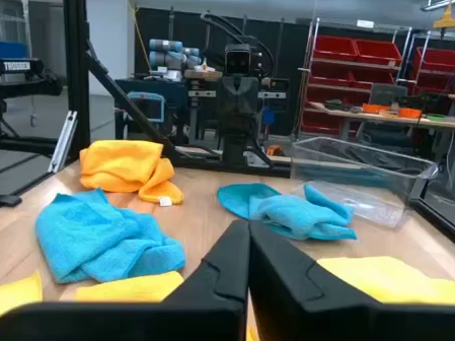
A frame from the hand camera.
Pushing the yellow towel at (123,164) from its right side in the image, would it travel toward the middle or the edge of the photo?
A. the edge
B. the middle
A
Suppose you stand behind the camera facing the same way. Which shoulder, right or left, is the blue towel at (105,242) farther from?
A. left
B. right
B
